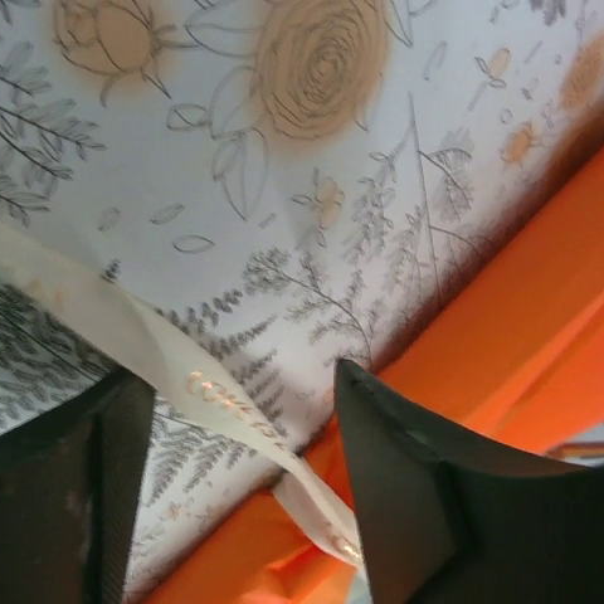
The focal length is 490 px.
### If I push the bright orange paper wrap seen at (535, 355) from its left side, will it move away from the centre or toward the centre of the photo?
away from the centre

### Which half, top or bottom, does the bright orange paper wrap seen at (535, 355) occupy after the frame is given a three-quarter turn clockwise?
top

